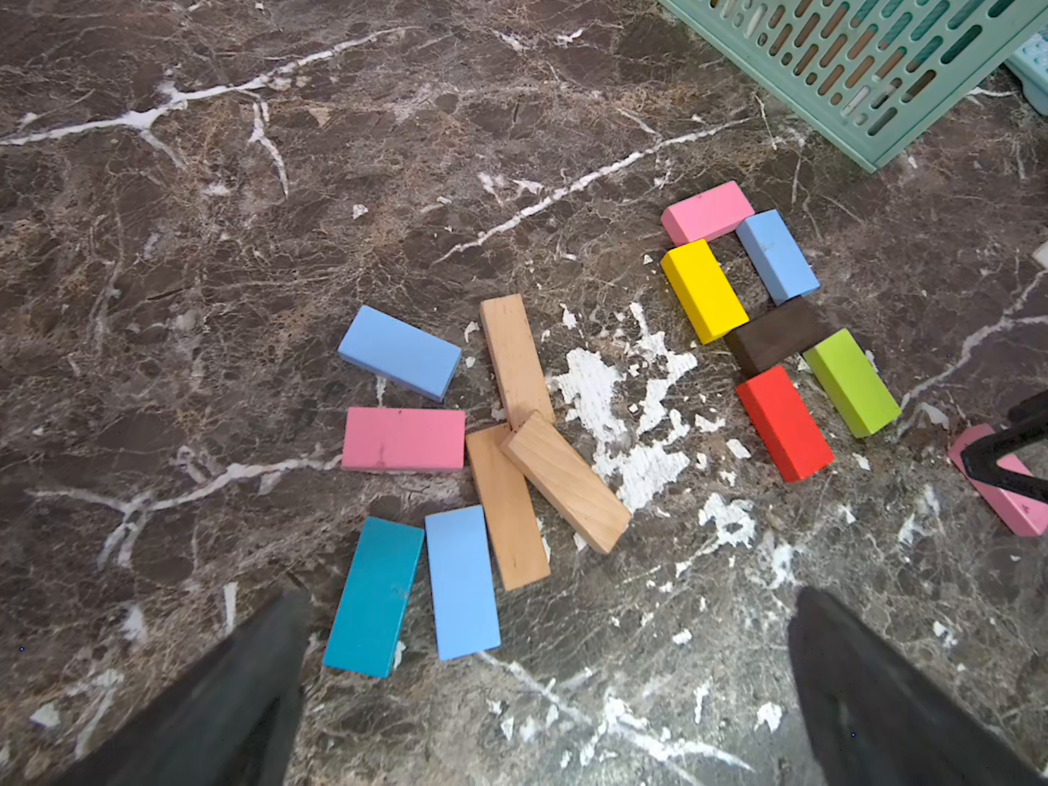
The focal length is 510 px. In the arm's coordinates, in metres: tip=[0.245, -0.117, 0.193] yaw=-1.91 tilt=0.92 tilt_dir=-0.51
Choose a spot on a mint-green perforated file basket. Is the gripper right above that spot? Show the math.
Mint-green perforated file basket: at (903, 9)
Spot straight below the gripper: (475, 593)
Gap right in the image ~ 0.253 m
Gap up in the image ~ 0.324 m
Image right, in the arm's axes = (cos(yaw), sin(yaw)) = (cos(-1.91), sin(-1.91)) = (-0.333, -0.943)
Image up, in the arm's axes = (-sin(yaw), cos(yaw)) = (0.943, -0.333)
Move = gap right * image right + gap up * image up = 0.253 * (-0.333, -0.943) + 0.324 * (0.943, -0.333) = (0.221, -0.346) m
Target = tip + move = (0.245, -0.117) + (0.221, -0.346) = (0.466, -0.463) m
Length of the move = sqrt(0.221**2 + (-0.346)**2) = 0.411 m
Lined up (within 0.02 m)? 0.411 >= 0.02, so no
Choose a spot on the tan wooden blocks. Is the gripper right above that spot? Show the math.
Tan wooden blocks: at (564, 484)
Spot straight below the gripper: (475, 593)
Gap right in the image ~ 0.042 m
Gap up in the image ~ 0.047 m
Image right, in the arm's axes = (cos(yaw), sin(yaw)) = (cos(-1.91), sin(-1.91)) = (-0.333, -0.943)
Image up, in the arm's axes = (-sin(yaw), cos(yaw)) = (0.943, -0.333)
Move = gap right * image right + gap up * image up = 0.042 * (-0.333, -0.943) + 0.047 * (0.943, -0.333) = (0.030, -0.055) m
Target = tip + move = (0.245, -0.117) + (0.030, -0.055) = (0.275, -0.172) m
Length of the move = sqrt(0.030**2 + (-0.055)**2) = 0.063 m
Lined up (within 0.02 m)? 0.063 >= 0.02, so no
